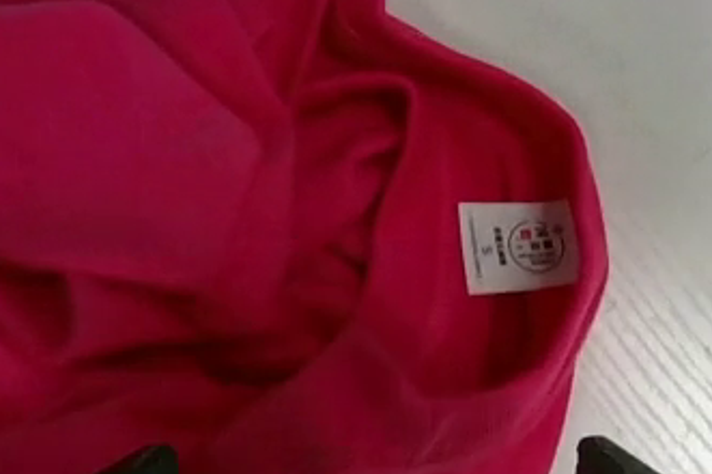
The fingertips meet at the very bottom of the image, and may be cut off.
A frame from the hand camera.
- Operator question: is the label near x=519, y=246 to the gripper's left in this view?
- no
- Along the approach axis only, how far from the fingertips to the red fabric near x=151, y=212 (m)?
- 0.068 meters
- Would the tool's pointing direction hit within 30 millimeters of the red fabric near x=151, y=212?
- no
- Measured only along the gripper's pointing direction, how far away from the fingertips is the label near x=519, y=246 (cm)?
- 8.0 centimeters
